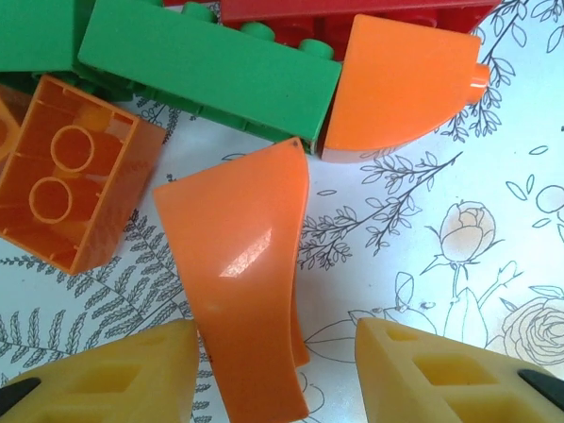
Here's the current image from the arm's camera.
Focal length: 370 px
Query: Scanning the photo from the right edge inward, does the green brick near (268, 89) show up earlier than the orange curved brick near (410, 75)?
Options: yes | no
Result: no
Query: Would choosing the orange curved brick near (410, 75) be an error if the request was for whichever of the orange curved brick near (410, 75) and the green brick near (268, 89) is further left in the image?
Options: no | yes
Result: yes
